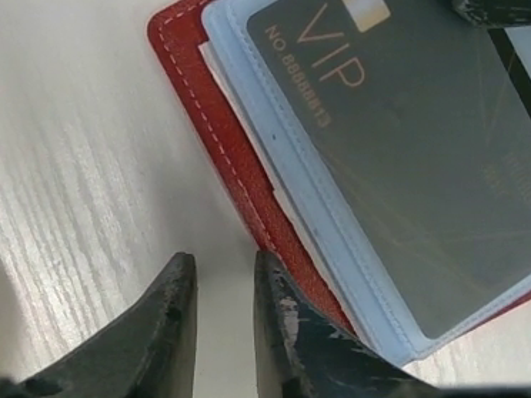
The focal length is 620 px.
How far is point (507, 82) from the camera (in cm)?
14.4
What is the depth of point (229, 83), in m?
0.143
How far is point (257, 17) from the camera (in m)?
0.139
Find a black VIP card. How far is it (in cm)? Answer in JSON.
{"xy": [406, 84], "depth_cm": 14.3}
